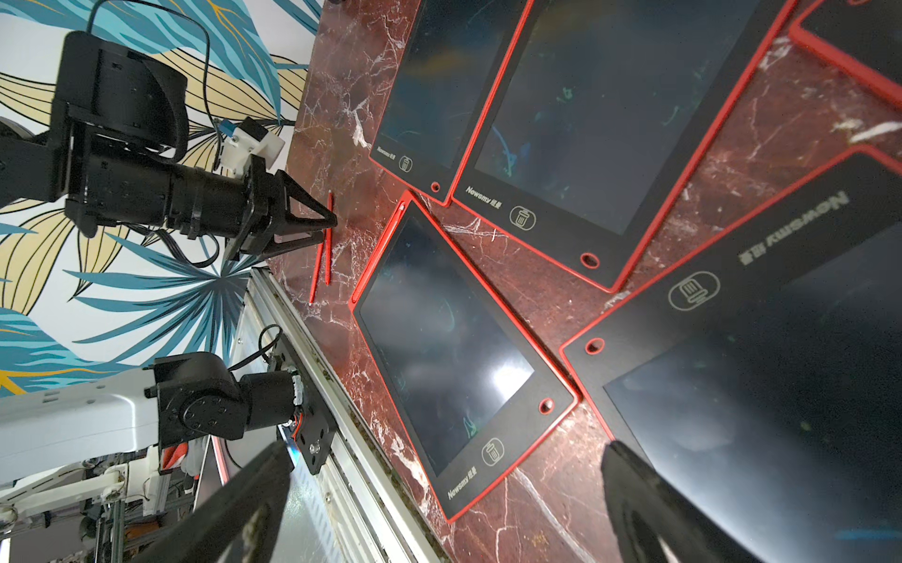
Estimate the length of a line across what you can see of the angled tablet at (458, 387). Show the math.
Real size ≈ 22.2 cm
Opposite edges: (364, 272), (519, 462)
Apparent size = √((519 − 364)² + (462 − 272)²) = 245 px
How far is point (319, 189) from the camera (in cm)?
44.8
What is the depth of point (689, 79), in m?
0.156
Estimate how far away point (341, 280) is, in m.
0.384
